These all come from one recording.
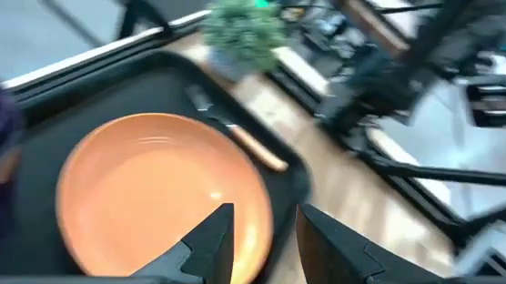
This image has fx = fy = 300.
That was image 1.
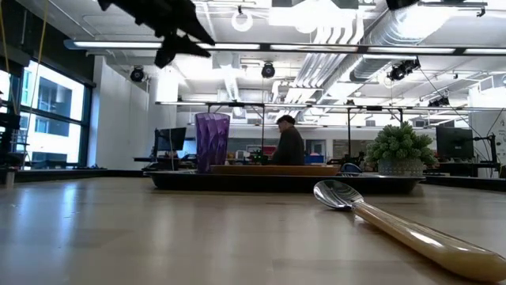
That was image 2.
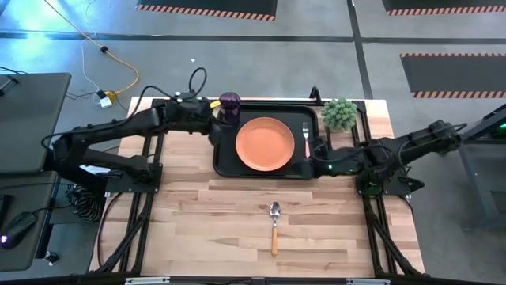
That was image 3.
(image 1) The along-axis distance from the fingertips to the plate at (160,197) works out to twenty-four centimetres.
